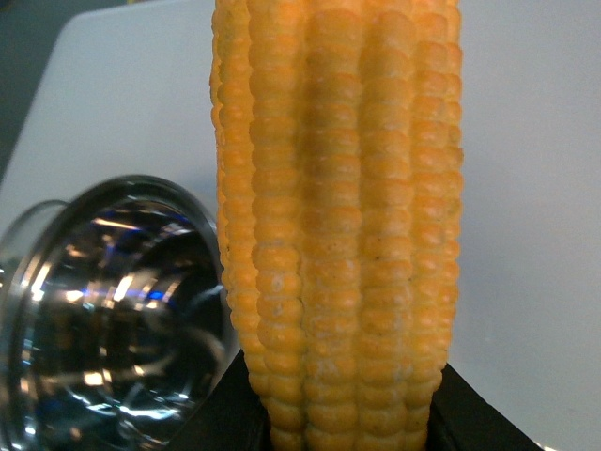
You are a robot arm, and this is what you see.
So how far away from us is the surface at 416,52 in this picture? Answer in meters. Depth: 0.063 meters.
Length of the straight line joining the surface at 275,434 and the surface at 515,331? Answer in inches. I'd say 11.3 inches.
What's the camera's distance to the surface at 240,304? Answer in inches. Approximately 2.6 inches.
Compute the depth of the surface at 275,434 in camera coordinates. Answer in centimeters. 6.7 centimeters from the camera.
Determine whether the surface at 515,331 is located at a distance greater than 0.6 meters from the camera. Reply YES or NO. NO
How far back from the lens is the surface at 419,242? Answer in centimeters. I'd estimate 6.3 centimeters.
